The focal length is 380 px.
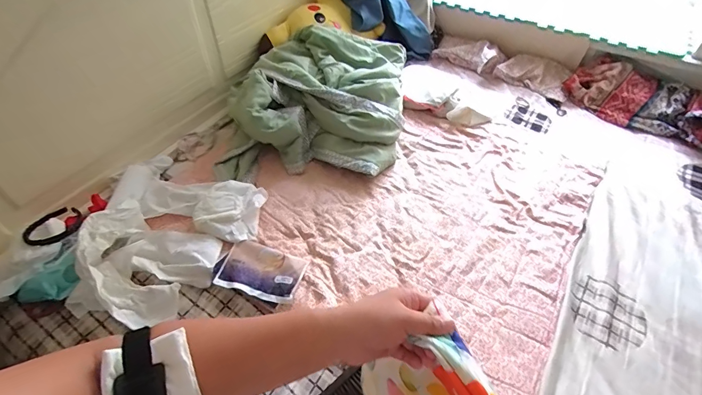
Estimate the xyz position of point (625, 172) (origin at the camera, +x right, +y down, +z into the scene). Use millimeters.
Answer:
(885, -82, 1221)

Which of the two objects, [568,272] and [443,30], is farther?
[443,30]

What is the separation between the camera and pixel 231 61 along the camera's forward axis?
1325mm

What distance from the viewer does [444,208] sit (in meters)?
1.109

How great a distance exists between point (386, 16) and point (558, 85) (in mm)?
766

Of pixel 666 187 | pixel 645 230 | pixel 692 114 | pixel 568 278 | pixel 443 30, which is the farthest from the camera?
pixel 443 30

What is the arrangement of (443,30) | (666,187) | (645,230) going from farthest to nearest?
(443,30) → (666,187) → (645,230)

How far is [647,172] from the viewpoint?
1223mm

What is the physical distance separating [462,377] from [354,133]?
903mm

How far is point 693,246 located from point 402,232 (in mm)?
797

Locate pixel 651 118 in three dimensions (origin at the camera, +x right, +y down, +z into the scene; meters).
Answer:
(1.091, -0.285, 1.373)

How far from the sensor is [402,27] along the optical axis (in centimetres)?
162.7

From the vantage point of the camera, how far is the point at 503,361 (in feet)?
2.673

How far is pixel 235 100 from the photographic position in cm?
119.0

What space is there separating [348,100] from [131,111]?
73.7cm

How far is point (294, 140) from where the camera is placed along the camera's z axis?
3.804 ft

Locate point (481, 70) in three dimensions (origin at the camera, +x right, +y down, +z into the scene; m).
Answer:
(0.548, -0.537, 1.590)

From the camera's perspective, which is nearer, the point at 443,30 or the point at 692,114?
the point at 692,114

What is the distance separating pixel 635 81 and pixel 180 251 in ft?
5.502

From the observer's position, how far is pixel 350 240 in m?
1.018

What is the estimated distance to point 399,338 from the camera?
0.353 metres

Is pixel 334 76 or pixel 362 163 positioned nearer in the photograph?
pixel 362 163

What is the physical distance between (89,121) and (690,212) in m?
1.836
